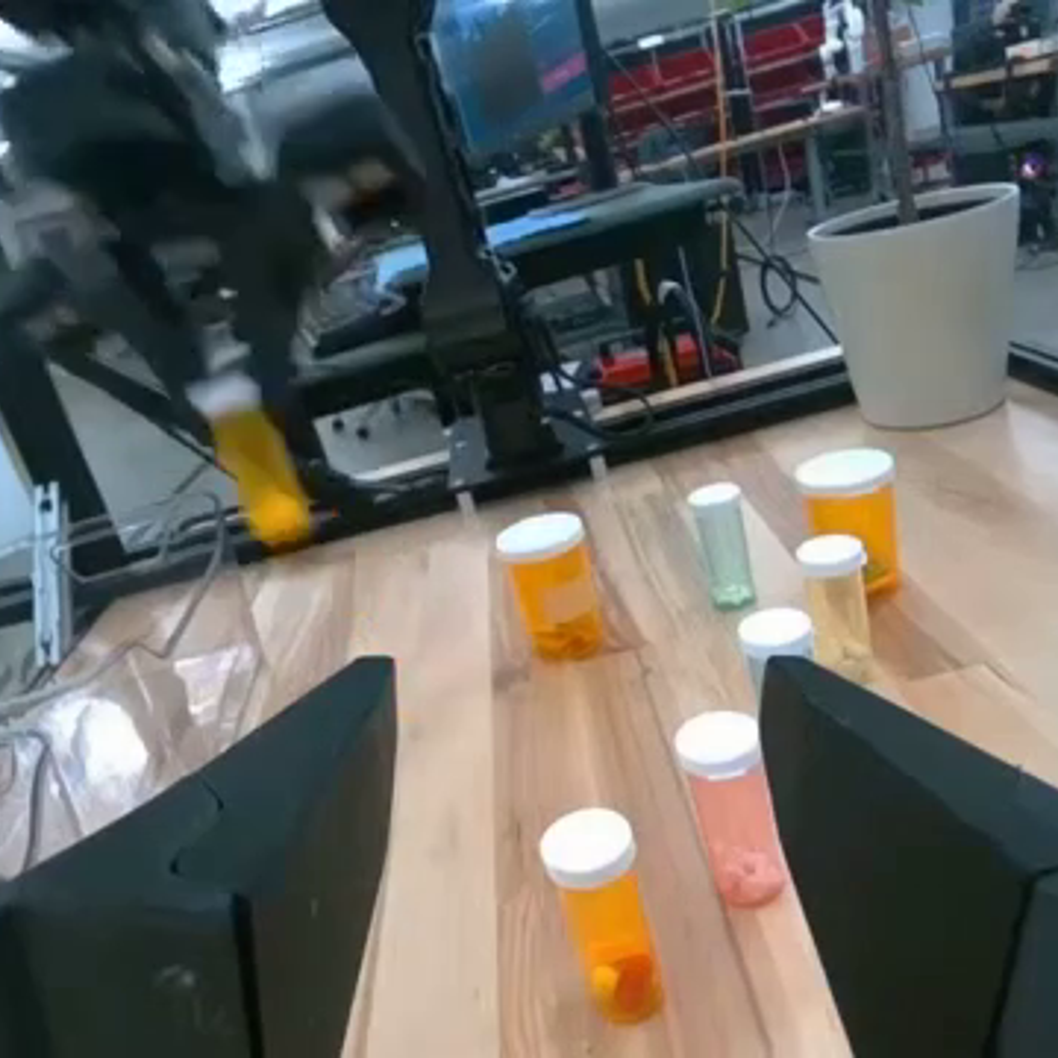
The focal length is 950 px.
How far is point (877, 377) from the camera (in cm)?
77.7
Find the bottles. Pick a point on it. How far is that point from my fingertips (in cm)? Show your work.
Where the fingertips would meet: pixel (574, 695), depth ≈ 10.9 cm
Bottles: pixel (559, 589), depth ≈ 55.0 cm
Ahead = object depth − fingertip depth = 55.0 − 10.9 = 44.1 cm
Right of the fingertips ≈ 3.4 cm
Down from the fingertips ≈ 1.3 cm
Distance = √(ahead² + right² + down²) = √(44.1² + 3.4² + 1.3²) = 44.2 cm
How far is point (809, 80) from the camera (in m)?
4.059
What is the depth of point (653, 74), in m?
3.929
